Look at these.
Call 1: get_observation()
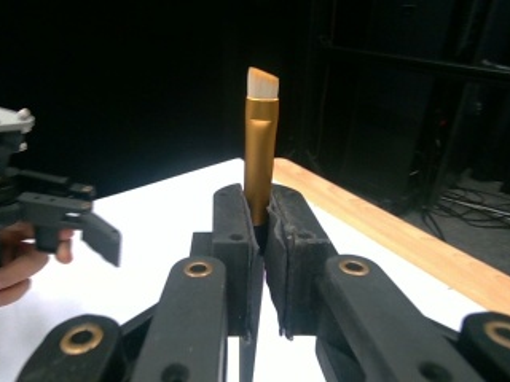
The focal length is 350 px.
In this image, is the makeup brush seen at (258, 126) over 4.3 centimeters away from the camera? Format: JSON {"result": true}
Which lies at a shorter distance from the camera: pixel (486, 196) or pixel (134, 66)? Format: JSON {"result": "pixel (134, 66)"}
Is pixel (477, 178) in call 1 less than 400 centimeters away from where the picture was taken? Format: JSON {"result": true}
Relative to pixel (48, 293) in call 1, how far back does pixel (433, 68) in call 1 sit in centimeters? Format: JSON {"result_cm": 69.8}
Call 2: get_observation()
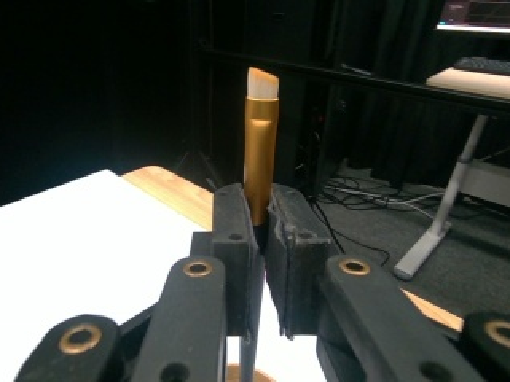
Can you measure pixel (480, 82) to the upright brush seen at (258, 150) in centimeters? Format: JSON {"result_cm": 119.5}
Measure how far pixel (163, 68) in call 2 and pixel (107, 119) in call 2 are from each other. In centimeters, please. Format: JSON {"result_cm": 32.0}
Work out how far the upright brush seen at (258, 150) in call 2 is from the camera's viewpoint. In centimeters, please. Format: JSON {"result_cm": 9.8}
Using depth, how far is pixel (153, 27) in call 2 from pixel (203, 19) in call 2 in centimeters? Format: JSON {"result_cm": 19.5}
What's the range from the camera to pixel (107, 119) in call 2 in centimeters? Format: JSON {"result_cm": 125.5}
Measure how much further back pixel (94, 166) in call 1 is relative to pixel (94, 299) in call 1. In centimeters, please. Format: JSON {"result_cm": 73.0}
